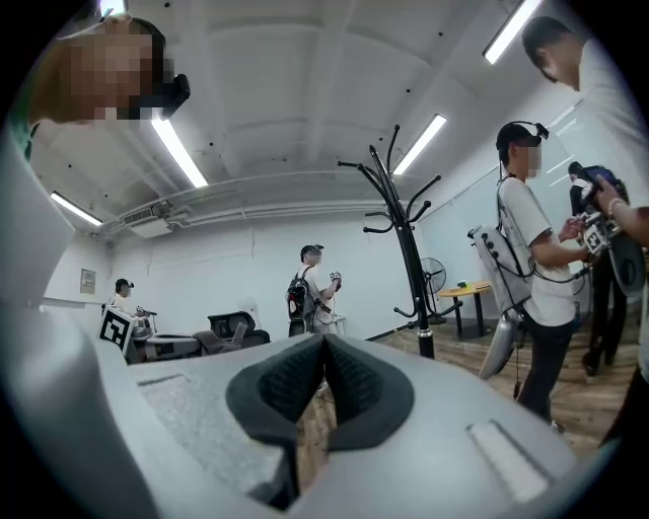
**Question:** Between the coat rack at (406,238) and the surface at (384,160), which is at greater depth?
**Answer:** The more distant is the surface at (384,160).

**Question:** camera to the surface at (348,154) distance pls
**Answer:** I'd say 290.8cm.

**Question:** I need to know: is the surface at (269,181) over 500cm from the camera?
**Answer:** No.

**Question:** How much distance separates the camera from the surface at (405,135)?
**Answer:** Depth: 240.4cm.

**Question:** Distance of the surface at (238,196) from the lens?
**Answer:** About 277.7cm.

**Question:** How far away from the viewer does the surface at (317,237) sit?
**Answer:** 318.2cm from the camera.

